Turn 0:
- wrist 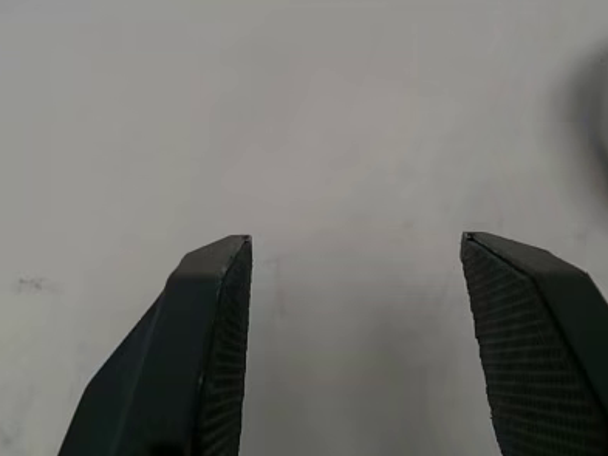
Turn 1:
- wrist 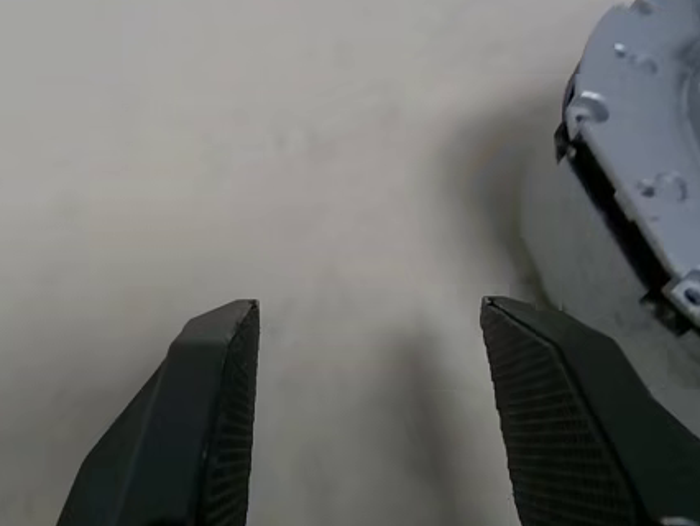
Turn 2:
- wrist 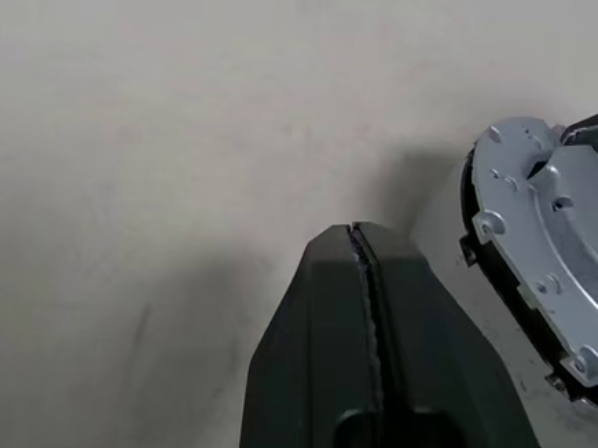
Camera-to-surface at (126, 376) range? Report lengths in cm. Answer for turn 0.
6.7 cm

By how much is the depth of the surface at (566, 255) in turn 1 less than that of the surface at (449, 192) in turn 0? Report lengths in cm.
2.5 cm

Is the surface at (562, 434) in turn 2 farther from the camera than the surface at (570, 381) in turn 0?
yes

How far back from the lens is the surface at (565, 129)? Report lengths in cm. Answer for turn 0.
15.7 cm

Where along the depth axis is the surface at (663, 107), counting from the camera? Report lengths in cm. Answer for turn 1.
11.9 cm

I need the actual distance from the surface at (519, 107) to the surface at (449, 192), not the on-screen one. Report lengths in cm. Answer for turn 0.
3.5 cm

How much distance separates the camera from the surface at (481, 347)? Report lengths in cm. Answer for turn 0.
9.9 cm

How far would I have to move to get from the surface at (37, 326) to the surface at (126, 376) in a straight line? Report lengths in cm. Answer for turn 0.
9.4 cm

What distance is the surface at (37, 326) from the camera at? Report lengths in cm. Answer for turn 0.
14.9 cm

